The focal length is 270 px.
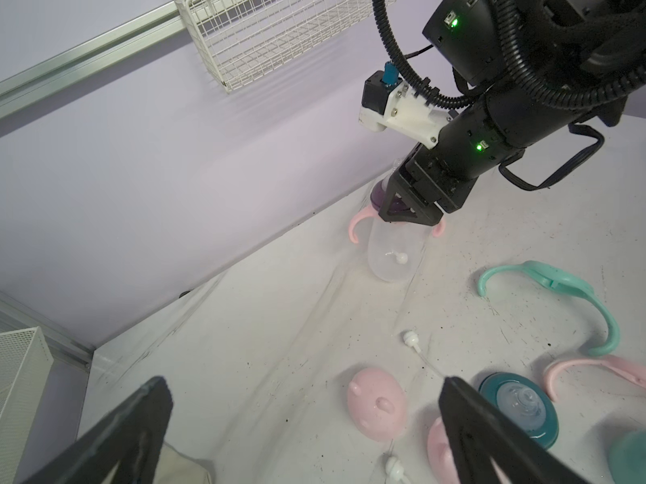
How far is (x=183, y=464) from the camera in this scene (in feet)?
1.139

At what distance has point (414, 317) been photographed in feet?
1.306

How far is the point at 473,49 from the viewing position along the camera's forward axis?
198mm

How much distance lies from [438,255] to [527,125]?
10.57 inches

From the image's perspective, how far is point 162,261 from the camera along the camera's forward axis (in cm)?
54.4

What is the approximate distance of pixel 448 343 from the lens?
0.363 meters

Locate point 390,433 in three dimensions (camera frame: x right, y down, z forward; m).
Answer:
(0.072, 0.194, 0.301)

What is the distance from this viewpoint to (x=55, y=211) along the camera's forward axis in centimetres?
41.8

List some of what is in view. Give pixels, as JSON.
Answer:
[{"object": "clear baby bottle", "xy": [394, 251]}]

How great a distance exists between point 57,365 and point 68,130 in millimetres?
416

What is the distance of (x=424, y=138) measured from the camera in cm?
27.5

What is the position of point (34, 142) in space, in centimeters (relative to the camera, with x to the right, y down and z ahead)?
(-41.1, -13.3, 36.5)

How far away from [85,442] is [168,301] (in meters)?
0.612

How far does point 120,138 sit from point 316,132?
13.37 inches

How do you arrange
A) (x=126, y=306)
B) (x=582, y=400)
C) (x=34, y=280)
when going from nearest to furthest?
(x=582, y=400) < (x=34, y=280) < (x=126, y=306)

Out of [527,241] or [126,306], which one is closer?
[527,241]

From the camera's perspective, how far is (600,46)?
159mm

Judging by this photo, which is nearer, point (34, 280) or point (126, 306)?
point (34, 280)
